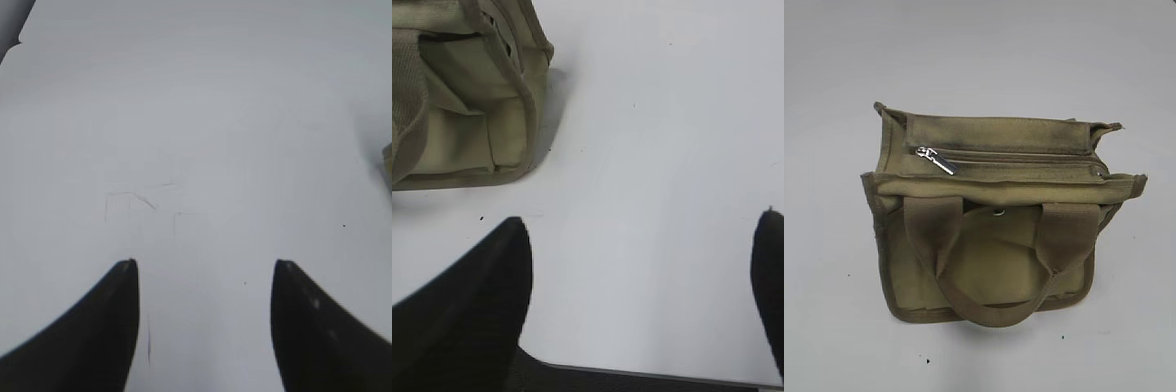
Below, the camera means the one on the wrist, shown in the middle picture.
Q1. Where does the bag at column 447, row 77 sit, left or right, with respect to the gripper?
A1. Going by the photo, left.

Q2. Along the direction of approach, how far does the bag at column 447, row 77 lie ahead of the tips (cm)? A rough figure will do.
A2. 21 centimetres.

